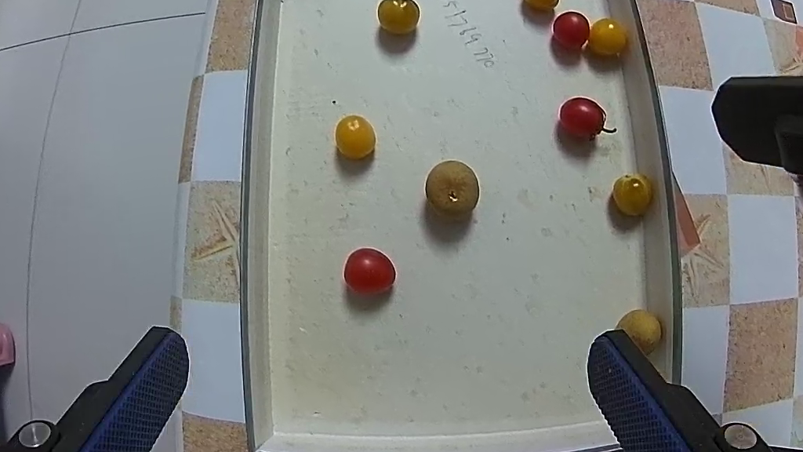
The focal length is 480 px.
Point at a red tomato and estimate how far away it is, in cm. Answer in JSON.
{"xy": [370, 274], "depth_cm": 22.2}
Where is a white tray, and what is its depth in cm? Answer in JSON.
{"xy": [457, 369], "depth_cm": 23.0}
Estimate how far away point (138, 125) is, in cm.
89.0
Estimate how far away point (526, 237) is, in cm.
23.9
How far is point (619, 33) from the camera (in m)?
0.240
